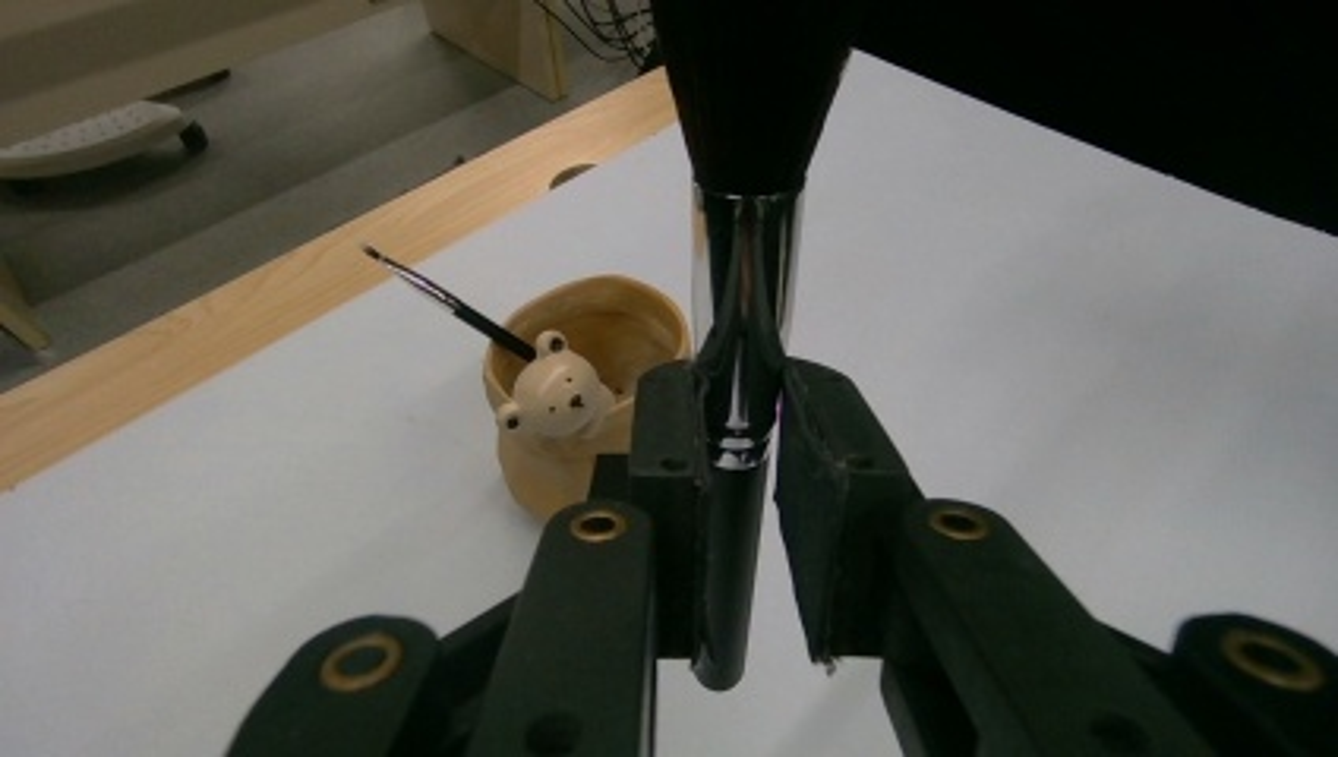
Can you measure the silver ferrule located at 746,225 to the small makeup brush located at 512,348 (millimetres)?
About 188 mm.
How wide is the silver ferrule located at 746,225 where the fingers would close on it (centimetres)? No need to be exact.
It's about 1 cm across.
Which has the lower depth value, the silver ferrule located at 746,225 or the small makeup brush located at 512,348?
The nearer one is the silver ferrule.
